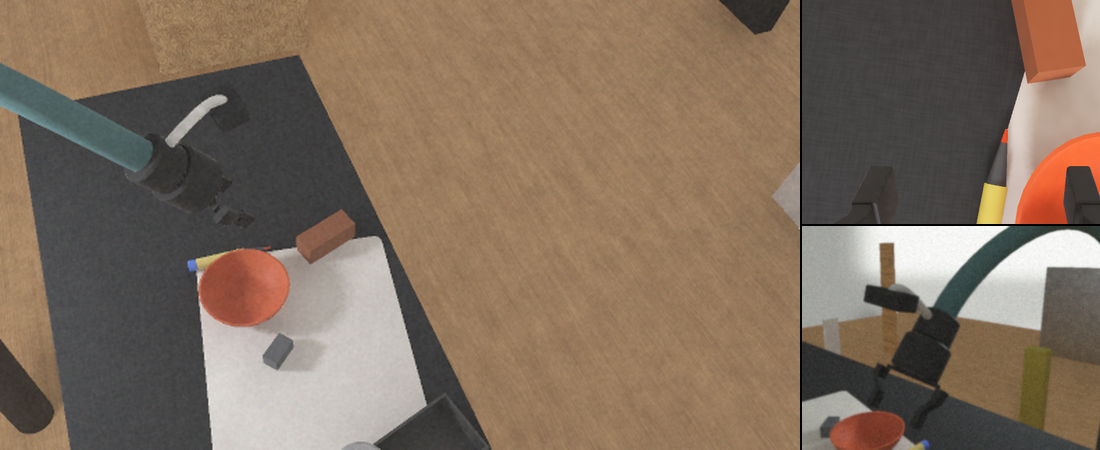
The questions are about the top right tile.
[request] How far do you reckon the block @ [1045, 17] is from the marker @ [992, 207]?
[A] 21.8in [B] 10.8in [C] 2.7in [D] 5.4in
[reply] D
[request] What distance is the block @ [1045, 17] from the camera at?
[A] 6.4in [B] 9.7in [C] 22.3in [D] 14.7in
[reply] B
[request] In this picture, how far from the camera is the marker @ [992, 207]?
[A] 2.5in [B] 9.8in [C] 4.9in [D] 19.6in
[reply] B
[request] What's the depth to the spot at pixel [949, 63]?
[A] 11.1in [B] 2.0in [C] 3.6in [D] 6.3in
[reply] A
[request] Tell me the distance from the viewpoint to the spot at pixel [823, 187].
[A] 6.1in [B] 10.6in [C] 18.5in [D] 32.2in
[reply] B
[request] How far does the camera sit from the spot at pixel [1094, 121]?
[A] 5.1in [B] 10.7in [C] 1.2in [D] 2.5in
[reply] B
